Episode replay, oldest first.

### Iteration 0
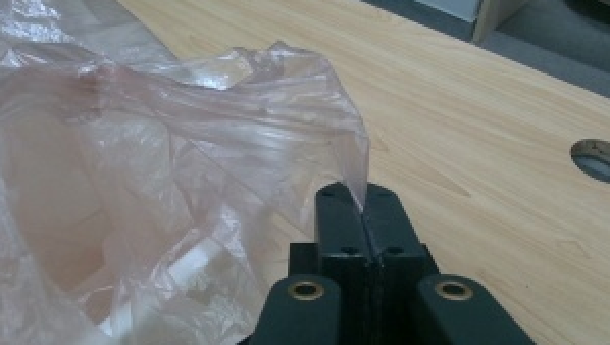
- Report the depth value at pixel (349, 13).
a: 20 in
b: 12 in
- a

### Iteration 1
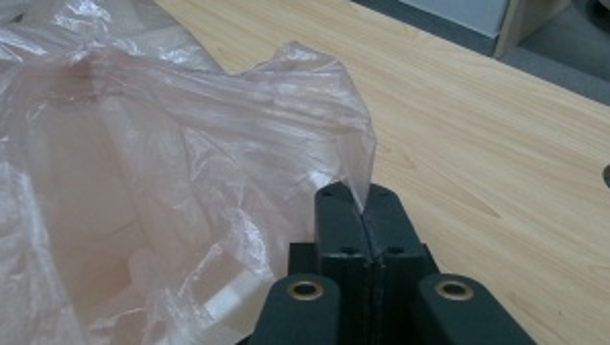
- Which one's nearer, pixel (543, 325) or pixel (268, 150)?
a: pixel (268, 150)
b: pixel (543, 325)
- a
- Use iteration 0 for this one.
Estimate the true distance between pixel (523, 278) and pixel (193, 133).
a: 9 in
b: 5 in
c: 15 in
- a
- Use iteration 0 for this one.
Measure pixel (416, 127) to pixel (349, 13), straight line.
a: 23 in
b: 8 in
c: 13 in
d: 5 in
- b
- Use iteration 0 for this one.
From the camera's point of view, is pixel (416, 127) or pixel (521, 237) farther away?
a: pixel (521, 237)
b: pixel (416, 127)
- b
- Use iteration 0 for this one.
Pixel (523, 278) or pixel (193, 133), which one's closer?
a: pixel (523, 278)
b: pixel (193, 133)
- b
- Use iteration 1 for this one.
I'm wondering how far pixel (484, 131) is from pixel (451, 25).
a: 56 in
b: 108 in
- a
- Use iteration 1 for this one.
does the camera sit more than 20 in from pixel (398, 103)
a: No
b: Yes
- a
